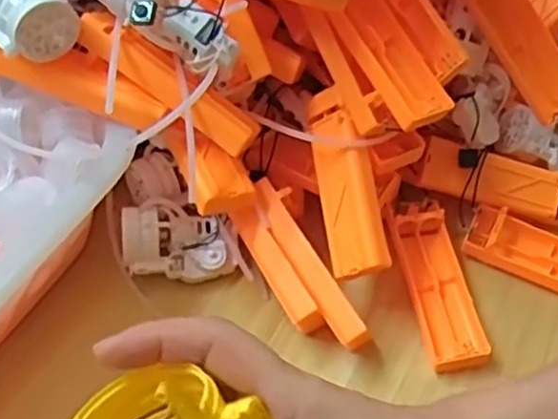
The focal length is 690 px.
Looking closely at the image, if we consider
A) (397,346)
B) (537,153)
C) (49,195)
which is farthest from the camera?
(537,153)

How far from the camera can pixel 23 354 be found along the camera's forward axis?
15.16 inches

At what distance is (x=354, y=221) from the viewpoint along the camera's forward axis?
376mm

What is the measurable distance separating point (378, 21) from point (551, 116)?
134mm

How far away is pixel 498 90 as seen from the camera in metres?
0.449

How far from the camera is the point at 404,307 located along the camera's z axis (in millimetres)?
412

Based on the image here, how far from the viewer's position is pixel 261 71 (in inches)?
14.74

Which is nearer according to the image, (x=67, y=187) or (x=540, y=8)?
(x=67, y=187)

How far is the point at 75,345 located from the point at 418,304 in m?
0.196

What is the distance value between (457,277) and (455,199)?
2.08 inches

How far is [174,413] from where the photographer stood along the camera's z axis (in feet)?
0.911

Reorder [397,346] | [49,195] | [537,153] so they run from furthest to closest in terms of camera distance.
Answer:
[537,153]
[397,346]
[49,195]

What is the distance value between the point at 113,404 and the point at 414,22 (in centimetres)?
25.8

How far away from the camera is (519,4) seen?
40.0 centimetres

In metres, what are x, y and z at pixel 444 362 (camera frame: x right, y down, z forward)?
(0.092, 0.085, 0.378)

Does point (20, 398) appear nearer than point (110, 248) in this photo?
Yes

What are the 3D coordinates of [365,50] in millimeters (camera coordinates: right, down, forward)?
(47, -86, 371)

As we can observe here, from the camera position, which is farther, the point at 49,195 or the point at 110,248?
the point at 110,248

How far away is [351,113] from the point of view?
15.02 inches

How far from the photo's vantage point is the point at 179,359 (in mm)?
258

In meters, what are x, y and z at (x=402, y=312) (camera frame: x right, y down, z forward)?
(0.074, 0.062, 0.411)

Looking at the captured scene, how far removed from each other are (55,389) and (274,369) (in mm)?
181

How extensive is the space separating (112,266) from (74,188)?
7.6 centimetres
